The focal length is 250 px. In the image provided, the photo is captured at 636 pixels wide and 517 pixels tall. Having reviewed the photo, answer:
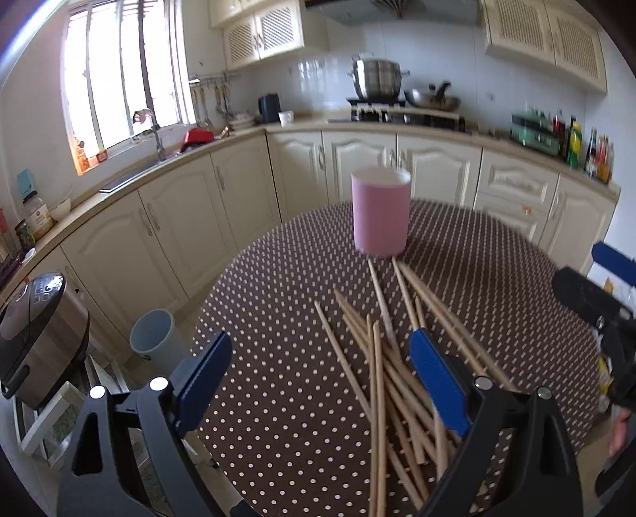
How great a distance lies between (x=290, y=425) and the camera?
0.17 m

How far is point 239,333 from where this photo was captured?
25.5 centimetres

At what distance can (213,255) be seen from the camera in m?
1.26

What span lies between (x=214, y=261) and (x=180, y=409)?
133.4cm

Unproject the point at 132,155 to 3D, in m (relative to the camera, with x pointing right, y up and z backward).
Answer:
(-1.161, 0.684, -1.064)

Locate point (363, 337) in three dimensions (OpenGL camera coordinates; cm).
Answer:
(4.3, -7.1, -23.4)

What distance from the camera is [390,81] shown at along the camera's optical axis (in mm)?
999

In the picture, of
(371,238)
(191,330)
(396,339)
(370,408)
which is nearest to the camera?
(370,408)

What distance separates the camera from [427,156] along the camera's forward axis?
0.95 metres

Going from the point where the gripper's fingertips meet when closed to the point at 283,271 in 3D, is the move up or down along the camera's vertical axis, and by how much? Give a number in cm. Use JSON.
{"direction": "up", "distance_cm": 2.7}

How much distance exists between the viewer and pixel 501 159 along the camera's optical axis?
2.513 ft

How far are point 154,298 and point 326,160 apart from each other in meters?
1.15

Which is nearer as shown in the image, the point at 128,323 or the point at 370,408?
the point at 370,408

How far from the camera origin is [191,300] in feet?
3.93

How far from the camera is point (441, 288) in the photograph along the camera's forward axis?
10.86 inches

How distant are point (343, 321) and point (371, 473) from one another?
159 mm

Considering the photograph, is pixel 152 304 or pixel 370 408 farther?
pixel 152 304

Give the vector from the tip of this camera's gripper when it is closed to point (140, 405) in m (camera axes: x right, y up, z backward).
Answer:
(-0.060, -0.012, 0.075)

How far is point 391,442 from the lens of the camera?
0.15 metres

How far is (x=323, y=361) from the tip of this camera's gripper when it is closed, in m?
0.11

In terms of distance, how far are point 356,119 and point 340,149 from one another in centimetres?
22.8

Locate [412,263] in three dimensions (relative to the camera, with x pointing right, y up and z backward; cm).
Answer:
(12.5, 0.4, -31.8)

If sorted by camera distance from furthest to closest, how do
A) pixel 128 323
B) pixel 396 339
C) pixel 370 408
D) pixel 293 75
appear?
pixel 293 75, pixel 128 323, pixel 396 339, pixel 370 408

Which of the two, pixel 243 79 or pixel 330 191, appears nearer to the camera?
pixel 330 191

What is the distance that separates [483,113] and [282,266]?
1.58 metres

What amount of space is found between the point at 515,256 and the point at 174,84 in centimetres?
209.0

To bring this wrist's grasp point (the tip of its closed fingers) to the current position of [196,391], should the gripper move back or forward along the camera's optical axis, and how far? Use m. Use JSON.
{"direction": "back", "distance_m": 0.055}
